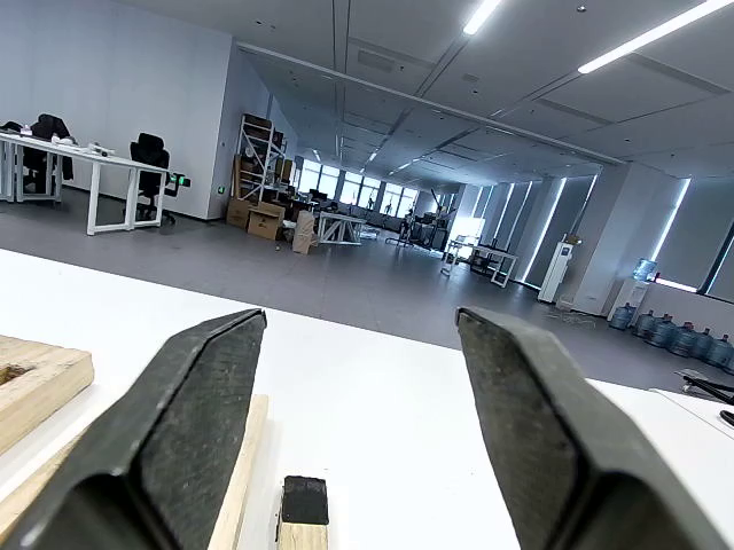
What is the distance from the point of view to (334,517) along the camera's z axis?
0.202m

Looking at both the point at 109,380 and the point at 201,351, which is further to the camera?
the point at 109,380

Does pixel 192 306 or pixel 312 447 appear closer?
pixel 312 447

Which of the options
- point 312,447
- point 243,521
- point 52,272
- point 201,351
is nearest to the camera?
point 201,351

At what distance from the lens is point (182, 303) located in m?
0.430

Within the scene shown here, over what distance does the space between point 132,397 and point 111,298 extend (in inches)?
16.35

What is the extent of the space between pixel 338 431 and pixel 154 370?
231mm

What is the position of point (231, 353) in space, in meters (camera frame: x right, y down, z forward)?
(-0.030, 0.013, 0.080)

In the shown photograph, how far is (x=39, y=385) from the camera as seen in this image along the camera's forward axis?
20.4cm

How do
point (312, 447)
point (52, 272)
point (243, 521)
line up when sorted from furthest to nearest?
point (52, 272)
point (312, 447)
point (243, 521)

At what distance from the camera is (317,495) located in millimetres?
201

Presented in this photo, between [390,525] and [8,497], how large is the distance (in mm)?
186

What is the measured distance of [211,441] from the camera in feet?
0.231

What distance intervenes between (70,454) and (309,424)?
0.771 feet

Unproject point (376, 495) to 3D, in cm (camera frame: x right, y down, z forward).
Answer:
(0.9, 12.8, 22.4)

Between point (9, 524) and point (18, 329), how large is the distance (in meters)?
0.234

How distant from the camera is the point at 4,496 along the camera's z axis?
163mm

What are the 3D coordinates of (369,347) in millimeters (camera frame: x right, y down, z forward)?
(8, 64, 440)

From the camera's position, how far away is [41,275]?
0.406 metres

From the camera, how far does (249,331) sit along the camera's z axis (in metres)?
0.090

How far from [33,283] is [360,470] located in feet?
1.349

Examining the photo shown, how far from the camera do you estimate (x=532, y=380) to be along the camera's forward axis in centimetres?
6.2

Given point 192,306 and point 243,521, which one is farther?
point 192,306
